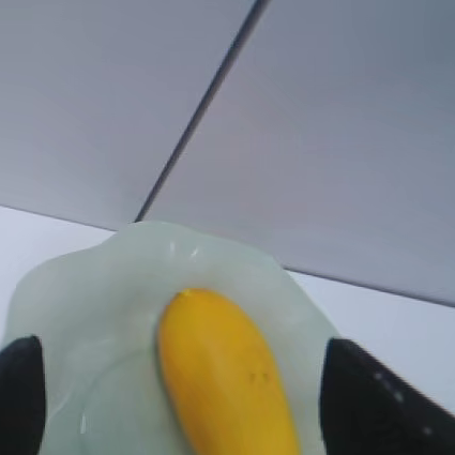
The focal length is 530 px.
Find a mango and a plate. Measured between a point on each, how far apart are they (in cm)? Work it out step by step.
Mango: pixel (218, 366), depth: about 28.2 cm
Plate: pixel (114, 454), depth: about 30.0 cm
Offset across the image: about 7.9 cm
Depth offset = 30.0 - 28.2 = 1.8 cm
Total distance = sqrt(offset across the image^2 + depth offset^2) = sqrt(7.9^2 + 1.8^2) = 8.1 cm
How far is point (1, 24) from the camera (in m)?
0.194
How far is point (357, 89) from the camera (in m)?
0.211
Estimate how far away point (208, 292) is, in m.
0.301
